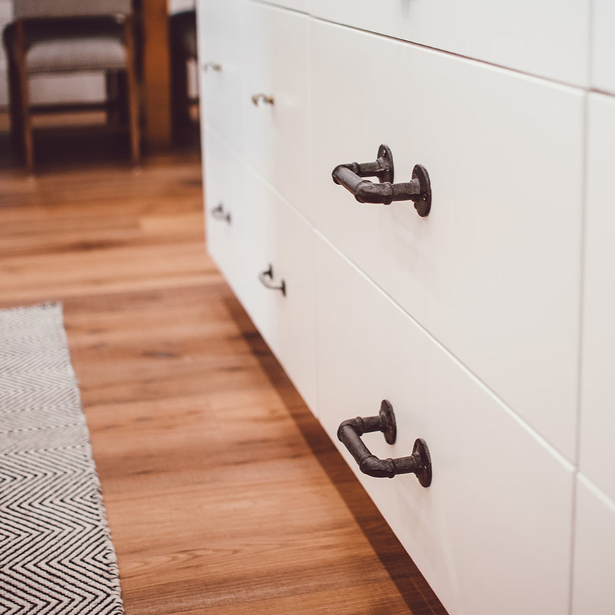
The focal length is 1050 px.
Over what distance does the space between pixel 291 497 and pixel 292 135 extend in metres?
0.47

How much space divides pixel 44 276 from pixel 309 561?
1365 millimetres

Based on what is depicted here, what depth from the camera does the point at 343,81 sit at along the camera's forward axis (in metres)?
1.10

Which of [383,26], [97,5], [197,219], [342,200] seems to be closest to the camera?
[383,26]

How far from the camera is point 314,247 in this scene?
51.6 inches

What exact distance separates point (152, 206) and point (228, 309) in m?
0.97

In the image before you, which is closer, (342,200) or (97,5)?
(342,200)

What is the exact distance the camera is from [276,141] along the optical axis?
1.46 meters

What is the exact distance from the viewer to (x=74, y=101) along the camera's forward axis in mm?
4862

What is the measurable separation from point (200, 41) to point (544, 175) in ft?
5.00

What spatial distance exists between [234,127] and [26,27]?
2.11m

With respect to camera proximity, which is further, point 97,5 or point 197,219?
point 97,5

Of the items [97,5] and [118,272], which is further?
[97,5]

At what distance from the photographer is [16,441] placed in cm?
159

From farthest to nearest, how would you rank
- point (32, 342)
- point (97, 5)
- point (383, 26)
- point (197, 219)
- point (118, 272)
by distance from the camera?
point (97, 5) → point (197, 219) → point (118, 272) → point (32, 342) → point (383, 26)

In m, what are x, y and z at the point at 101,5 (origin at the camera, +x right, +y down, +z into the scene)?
(-0.67, -0.99, 3.43)

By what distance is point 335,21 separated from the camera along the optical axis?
111 centimetres

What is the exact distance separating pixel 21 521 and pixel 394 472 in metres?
0.61

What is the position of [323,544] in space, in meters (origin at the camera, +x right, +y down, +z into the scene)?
(0.02, 0.28, 1.28)

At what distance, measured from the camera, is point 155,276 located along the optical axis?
2379 mm

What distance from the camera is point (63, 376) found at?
183 cm

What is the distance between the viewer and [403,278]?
96 cm

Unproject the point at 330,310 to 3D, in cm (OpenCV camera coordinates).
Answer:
(3, 0, 126)
